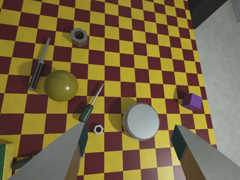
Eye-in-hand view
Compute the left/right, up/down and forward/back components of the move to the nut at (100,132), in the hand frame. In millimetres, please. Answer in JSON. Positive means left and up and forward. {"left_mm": 53, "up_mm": -147, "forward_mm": 140}
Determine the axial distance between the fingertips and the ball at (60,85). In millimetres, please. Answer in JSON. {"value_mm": 146}
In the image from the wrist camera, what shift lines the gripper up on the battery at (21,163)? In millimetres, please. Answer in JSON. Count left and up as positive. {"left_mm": 190, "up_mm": -156}
